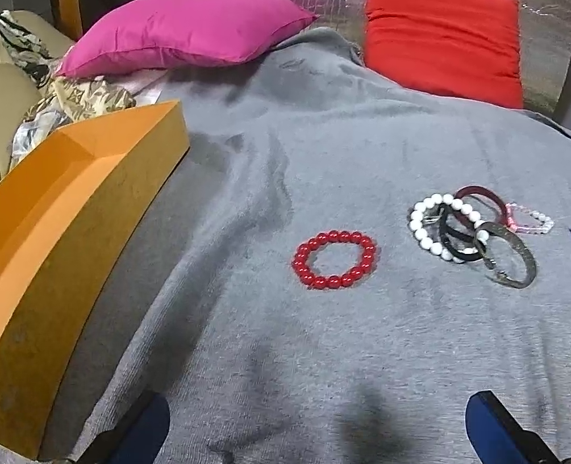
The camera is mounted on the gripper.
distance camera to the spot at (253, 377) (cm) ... 17.9
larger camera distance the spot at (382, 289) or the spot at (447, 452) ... spot at (382, 289)
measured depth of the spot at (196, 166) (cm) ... 37.0
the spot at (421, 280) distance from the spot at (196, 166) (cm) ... 26.0
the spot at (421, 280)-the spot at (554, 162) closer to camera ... spot at (421, 280)
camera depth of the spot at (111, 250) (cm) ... 25.1
